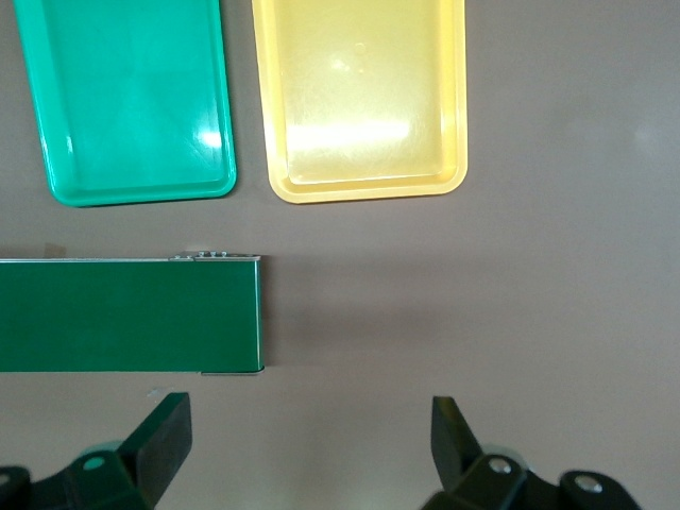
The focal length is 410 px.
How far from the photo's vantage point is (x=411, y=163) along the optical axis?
1.864 ft

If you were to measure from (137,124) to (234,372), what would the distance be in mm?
360

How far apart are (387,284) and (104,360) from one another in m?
0.395

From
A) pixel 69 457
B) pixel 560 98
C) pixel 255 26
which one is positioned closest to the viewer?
pixel 255 26

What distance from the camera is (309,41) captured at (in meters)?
0.539

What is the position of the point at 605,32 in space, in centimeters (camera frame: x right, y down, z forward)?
(35.0, -29.9, 54.2)

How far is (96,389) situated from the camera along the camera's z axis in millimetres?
618

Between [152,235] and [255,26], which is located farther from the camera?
[152,235]

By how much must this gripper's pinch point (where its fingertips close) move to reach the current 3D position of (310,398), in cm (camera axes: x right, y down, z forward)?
(-3.8, 15.7, 46.1)

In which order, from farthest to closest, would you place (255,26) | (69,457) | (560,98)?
(69,457) → (560,98) → (255,26)

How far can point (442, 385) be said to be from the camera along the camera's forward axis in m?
0.623

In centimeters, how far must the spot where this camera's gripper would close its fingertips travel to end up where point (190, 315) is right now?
41.2

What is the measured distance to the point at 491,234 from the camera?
0.586 meters

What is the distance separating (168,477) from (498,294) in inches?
21.69

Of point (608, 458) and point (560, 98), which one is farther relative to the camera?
point (608, 458)

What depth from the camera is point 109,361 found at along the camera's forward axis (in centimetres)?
53.7

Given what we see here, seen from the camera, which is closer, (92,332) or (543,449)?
(92,332)

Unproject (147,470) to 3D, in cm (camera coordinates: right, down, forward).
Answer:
(-5.6, 6.2, 11.7)

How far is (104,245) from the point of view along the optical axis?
583mm

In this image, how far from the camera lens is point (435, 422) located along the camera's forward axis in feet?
0.469

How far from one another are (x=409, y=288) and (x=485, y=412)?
23.3cm

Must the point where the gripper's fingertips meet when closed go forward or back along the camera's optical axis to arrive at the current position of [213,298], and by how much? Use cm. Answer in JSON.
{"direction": "forward", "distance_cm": 36.5}

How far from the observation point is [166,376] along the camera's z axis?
0.616 m

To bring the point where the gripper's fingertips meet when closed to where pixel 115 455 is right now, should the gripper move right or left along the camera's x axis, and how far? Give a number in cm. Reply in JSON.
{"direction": "left", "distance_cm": 5.1}

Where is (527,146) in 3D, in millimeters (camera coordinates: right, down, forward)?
(256, -153, 566)

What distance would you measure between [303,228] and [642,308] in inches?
20.31

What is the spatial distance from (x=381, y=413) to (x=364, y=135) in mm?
414
